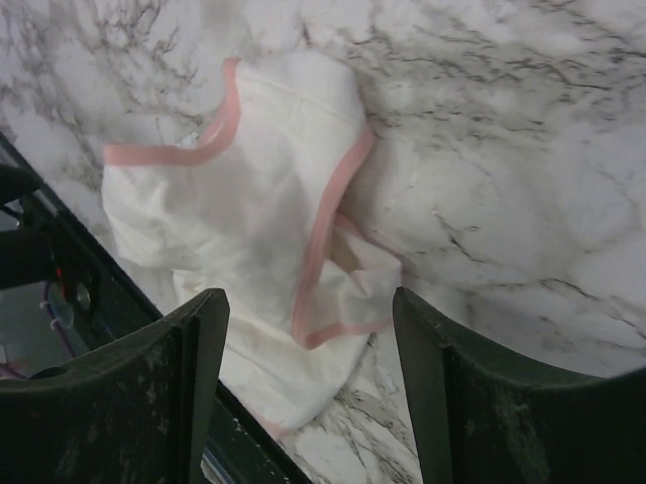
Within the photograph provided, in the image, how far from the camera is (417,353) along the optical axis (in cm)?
10.8

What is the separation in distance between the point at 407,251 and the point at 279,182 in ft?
0.217

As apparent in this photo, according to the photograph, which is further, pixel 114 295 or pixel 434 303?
pixel 114 295

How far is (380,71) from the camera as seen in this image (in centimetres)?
17.2

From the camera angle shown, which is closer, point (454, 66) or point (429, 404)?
point (429, 404)

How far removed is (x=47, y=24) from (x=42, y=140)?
12.3cm

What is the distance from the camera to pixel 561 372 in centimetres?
6.9

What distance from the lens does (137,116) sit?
0.985 ft

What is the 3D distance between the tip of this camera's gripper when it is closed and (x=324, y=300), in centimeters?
3.7

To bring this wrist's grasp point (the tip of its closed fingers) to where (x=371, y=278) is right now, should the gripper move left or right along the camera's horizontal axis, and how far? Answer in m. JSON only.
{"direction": "right", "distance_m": 0.026}

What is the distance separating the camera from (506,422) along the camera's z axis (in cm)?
5.5

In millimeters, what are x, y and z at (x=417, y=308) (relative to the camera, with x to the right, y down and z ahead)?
(26, 18, 115)

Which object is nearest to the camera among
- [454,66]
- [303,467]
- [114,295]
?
[454,66]

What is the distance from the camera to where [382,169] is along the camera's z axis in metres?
0.181

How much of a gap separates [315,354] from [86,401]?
16.7cm

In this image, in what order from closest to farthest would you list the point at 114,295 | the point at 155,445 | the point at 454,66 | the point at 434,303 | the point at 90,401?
the point at 90,401
the point at 155,445
the point at 454,66
the point at 434,303
the point at 114,295

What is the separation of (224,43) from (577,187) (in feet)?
0.648

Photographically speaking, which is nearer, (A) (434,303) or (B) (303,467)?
(A) (434,303)

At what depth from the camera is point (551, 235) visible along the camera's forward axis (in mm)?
143

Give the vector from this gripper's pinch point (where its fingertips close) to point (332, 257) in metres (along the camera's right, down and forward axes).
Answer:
(0.009, -0.013, 0.040)

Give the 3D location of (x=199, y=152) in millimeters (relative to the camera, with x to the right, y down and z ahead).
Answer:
(-57, -42, 178)

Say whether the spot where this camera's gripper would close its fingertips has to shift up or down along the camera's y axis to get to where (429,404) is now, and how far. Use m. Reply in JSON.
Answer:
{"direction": "down", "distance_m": 0.019}

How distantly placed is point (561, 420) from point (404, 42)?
0.514 ft

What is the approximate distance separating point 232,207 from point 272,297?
45mm

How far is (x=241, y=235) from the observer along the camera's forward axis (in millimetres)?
167

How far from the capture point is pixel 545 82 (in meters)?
0.135

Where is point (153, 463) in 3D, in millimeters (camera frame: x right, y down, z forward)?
(-37, 47, 84)
